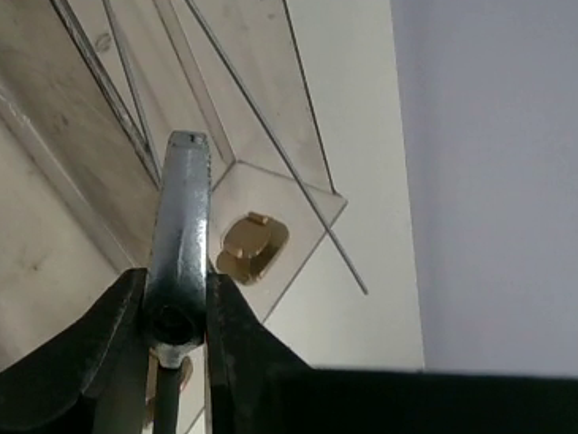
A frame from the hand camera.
The spot at column 312, row 350 is at a depth of 19.8 inches.
The Euclidean distance from the spot at column 466, row 34 to the spot at column 22, row 73 measures 12.8 inches.
Along the camera's viewing axis, the spot at column 59, row 339 is 3.8 inches out.
Straight-line distance, the spot at column 312, row 350 to the spot at column 496, row 387: 18.8 inches.
